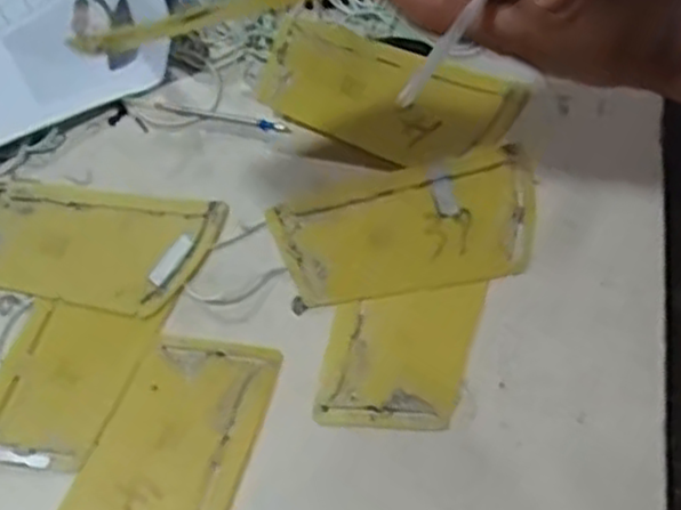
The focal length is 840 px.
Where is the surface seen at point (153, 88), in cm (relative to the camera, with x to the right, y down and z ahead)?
(-9.7, -8.6, 42.9)

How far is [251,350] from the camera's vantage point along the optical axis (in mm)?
358

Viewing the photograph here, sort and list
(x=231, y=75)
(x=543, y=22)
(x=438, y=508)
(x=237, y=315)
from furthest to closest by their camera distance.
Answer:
(x=231, y=75), (x=237, y=315), (x=438, y=508), (x=543, y=22)

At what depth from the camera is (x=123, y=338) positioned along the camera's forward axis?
36.2 cm

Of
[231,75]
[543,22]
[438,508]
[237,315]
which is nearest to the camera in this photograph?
[543,22]

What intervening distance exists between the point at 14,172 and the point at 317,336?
0.582 ft

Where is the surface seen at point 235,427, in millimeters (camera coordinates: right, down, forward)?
(-43, 71, 341)

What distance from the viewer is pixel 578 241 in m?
0.375

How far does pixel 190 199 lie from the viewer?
398 millimetres

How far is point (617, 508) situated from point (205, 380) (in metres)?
0.170

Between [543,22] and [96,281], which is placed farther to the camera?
[96,281]

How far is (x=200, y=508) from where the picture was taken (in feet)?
1.068

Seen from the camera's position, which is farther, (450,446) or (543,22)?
(450,446)

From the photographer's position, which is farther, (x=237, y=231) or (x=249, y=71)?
(x=249, y=71)

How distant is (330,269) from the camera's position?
372mm

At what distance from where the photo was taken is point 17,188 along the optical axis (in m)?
0.404

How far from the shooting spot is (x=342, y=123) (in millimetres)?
410

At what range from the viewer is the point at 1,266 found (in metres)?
0.383

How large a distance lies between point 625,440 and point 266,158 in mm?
205

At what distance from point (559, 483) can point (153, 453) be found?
0.527 feet

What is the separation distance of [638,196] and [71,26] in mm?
307

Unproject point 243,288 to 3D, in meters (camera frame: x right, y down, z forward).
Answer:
(-0.043, 0.015, 0.373)

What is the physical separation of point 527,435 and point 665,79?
0.145 metres
